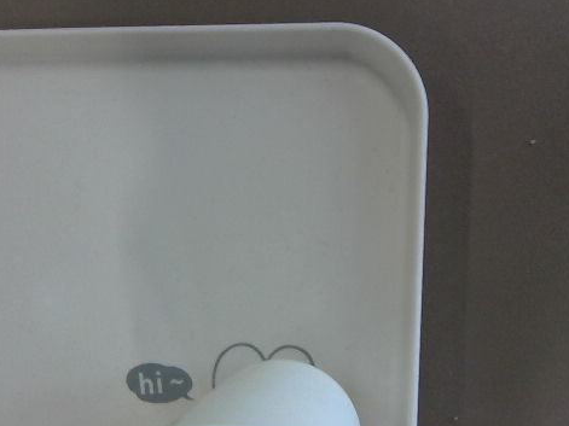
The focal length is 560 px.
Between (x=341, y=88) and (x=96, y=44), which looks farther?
(x=96, y=44)

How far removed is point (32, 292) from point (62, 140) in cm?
6.6

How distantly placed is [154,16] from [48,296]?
0.125 m

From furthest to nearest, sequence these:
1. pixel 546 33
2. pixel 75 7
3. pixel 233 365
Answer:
pixel 75 7, pixel 233 365, pixel 546 33

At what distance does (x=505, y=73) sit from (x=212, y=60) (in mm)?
114

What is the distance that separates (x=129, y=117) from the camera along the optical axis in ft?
0.774

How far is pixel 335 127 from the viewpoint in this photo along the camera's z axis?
215 mm

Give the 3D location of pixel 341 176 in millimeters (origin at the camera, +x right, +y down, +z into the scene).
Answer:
(22, -14, 214)

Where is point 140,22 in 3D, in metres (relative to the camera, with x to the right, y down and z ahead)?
(-0.059, -0.079, 0.238)

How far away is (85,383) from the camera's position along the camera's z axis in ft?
0.784

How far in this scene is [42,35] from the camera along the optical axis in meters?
0.240

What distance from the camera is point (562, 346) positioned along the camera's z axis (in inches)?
7.70

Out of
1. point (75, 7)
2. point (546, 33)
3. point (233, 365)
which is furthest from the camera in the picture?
point (75, 7)

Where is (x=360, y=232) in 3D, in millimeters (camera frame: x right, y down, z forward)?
(29, 7, 212)

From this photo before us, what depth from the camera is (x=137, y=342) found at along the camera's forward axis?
233 millimetres

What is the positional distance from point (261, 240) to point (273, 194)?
0.019 metres

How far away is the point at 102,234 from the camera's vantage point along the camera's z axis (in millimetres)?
238

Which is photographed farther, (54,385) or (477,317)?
(54,385)

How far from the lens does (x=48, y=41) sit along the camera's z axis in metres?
0.241

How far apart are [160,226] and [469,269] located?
0.124 metres

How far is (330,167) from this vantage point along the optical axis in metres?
0.215

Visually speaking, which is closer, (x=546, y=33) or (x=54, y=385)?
(x=546, y=33)

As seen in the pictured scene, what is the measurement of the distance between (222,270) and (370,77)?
0.095m
